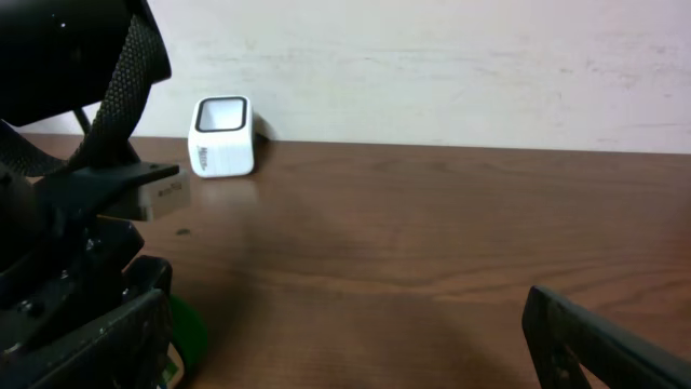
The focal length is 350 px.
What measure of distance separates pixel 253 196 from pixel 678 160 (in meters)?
0.649

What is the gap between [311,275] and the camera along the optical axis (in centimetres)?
33.9

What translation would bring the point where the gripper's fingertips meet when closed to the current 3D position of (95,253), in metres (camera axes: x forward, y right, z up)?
(0.058, -0.108, 0.008)

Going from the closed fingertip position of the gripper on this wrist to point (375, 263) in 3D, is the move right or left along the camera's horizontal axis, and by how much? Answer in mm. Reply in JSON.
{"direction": "right", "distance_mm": 33}

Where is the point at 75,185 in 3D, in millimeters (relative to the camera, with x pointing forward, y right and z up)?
(165, -127, 4)

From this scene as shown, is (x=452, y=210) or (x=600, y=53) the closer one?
(x=452, y=210)

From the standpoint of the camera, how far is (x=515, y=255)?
1.177 ft

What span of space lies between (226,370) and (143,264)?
0.123m

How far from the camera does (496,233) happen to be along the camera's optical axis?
391 mm

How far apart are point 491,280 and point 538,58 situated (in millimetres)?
367

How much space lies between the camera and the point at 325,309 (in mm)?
304

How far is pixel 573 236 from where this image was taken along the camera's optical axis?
1.264 feet

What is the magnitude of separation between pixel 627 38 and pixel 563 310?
1.947 feet

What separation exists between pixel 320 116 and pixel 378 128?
10.1 cm

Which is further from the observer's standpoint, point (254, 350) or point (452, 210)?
point (452, 210)

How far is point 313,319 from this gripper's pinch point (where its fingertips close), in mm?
214

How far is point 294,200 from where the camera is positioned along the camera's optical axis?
0.455 metres

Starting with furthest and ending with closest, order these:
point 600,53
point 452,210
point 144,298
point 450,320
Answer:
1. point 600,53
2. point 452,210
3. point 450,320
4. point 144,298

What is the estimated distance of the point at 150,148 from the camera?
1.965 feet

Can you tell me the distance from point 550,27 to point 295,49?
371 mm

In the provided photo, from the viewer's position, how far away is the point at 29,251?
0.136 metres

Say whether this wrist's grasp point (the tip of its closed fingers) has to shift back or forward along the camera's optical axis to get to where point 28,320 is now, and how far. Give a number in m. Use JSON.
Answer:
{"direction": "forward", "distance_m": 0.032}

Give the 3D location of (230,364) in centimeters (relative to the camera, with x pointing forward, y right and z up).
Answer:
(26.0, -8.3, -12.8)

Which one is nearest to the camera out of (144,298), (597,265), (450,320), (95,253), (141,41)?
(144,298)

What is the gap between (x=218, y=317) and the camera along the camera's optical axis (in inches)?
11.69

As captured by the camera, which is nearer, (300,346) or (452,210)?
(300,346)

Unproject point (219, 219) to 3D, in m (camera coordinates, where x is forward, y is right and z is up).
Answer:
(0.419, -0.147, -0.032)
